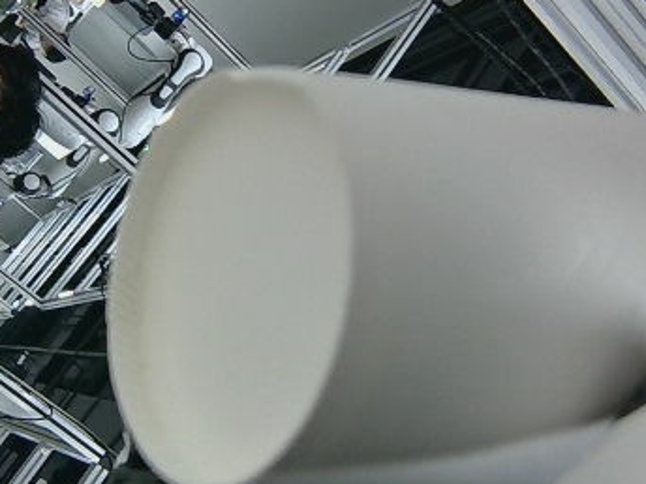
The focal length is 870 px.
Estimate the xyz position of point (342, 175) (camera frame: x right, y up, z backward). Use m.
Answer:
(0.002, 0.007, -0.097)

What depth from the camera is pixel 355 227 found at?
3.75 inches

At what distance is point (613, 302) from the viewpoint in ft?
0.351

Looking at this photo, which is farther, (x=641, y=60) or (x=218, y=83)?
(x=641, y=60)

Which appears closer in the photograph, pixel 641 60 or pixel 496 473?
pixel 496 473

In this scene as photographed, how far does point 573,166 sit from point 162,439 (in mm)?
64

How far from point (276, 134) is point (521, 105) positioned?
0.035 metres

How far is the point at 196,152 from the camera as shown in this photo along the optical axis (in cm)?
11.7

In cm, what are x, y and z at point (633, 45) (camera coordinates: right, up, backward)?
(21.8, 13.8, -63.3)

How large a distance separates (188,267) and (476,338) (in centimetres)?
4.0

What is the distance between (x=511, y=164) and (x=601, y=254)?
1.5 centimetres

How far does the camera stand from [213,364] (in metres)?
0.110

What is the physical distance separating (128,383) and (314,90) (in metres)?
0.051

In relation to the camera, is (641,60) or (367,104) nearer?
(367,104)

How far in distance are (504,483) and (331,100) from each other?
51mm

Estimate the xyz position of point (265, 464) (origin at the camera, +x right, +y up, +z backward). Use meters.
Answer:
(-0.007, -0.026, -0.099)

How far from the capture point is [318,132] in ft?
0.330

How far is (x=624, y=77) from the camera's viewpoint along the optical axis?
633 mm

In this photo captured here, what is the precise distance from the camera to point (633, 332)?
0.356 ft

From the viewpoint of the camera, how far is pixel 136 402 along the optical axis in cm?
12.1

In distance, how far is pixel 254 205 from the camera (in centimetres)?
10.7
